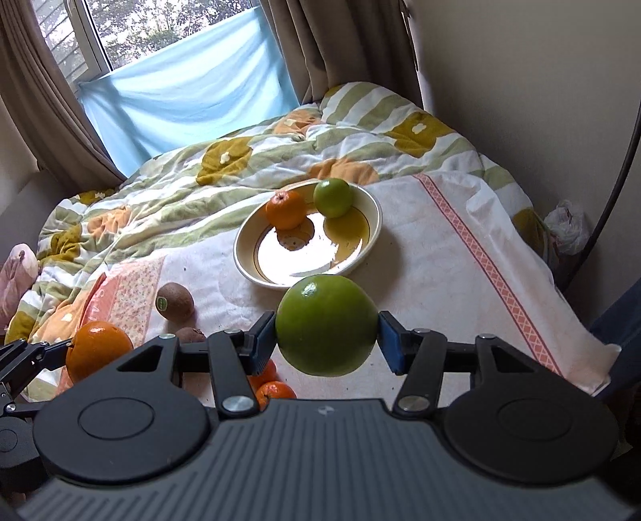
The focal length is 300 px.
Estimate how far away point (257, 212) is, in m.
0.438
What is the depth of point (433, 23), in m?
0.896
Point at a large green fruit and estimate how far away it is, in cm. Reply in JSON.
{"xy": [325, 319], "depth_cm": 11.7}
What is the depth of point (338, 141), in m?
0.908
